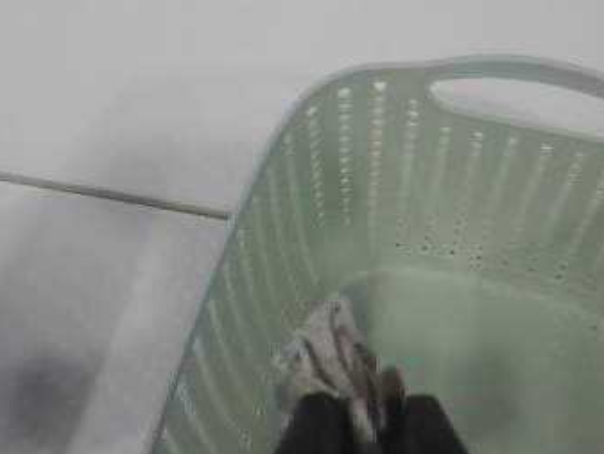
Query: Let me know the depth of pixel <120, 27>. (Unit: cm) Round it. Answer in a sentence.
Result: Its depth is about 39 centimetres.
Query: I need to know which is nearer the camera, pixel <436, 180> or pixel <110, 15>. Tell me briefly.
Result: Pixel <436, 180>, it seems.
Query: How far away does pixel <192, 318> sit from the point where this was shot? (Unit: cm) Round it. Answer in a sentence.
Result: It's roughly 22 centimetres from the lens.
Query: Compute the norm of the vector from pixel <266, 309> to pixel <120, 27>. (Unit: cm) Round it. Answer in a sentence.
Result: My estimate is 18 centimetres.
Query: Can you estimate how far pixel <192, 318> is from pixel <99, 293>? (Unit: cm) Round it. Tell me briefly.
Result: 12 centimetres or so.
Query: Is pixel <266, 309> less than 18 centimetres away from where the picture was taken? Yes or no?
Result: No
